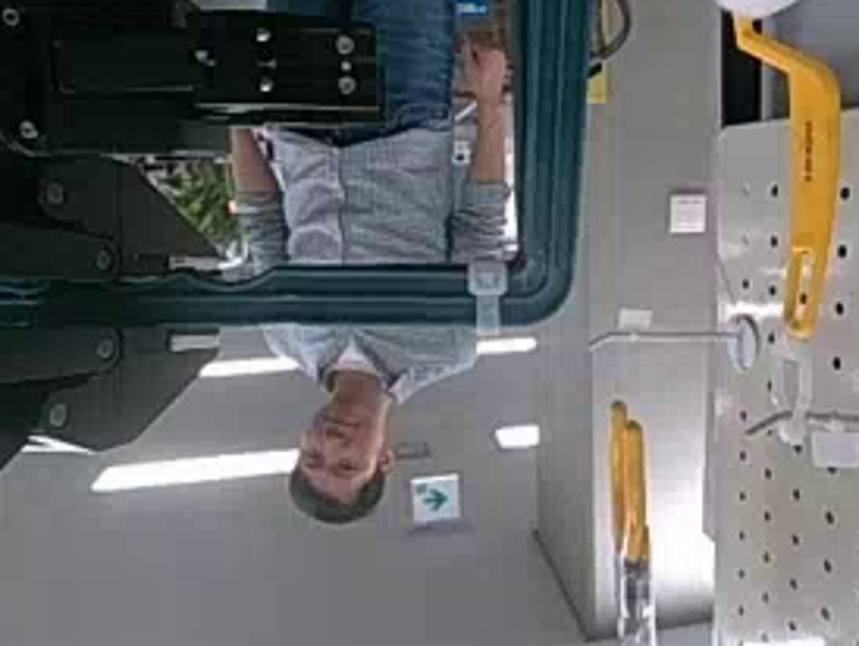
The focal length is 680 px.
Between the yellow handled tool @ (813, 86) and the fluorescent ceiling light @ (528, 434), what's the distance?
324.6 cm or so.
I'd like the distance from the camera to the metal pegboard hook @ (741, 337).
Approximately 43.4 cm.
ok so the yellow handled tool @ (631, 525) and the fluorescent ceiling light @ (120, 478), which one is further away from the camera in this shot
The fluorescent ceiling light is the more distant one.
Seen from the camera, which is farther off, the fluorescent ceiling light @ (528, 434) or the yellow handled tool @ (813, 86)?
It would be the fluorescent ceiling light.
